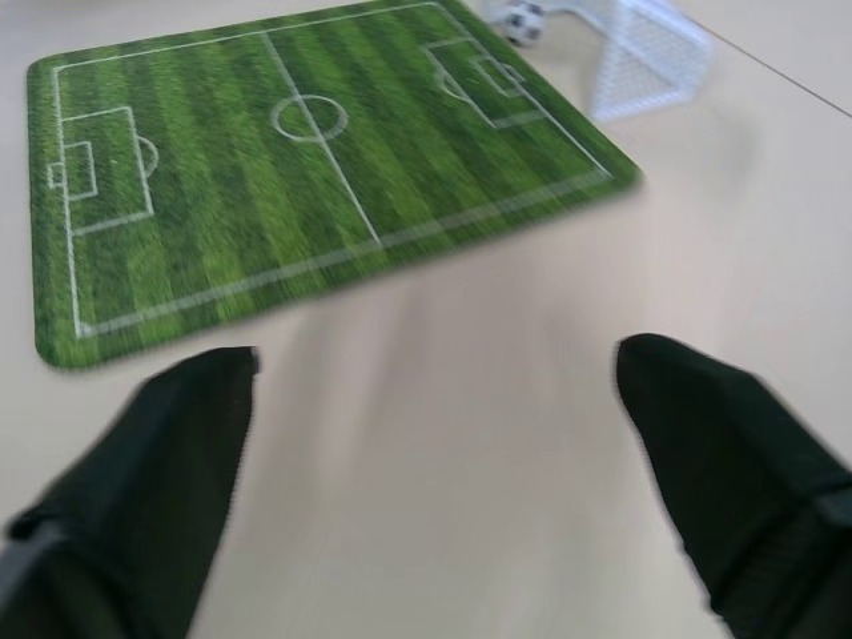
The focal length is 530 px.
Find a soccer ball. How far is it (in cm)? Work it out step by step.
Position in the image: (515, 33)
Edge pixels: (502, 23), (543, 23)
Span in the image = 543 - 502 = 41 px
True span ≈ 2.3 cm
Distance from the camera = focal length · true span / span in the image = 530 · 2.3 / 41 = 29.7 cm
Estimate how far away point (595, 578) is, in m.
0.125
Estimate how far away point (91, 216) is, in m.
0.190
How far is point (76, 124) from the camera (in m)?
0.222
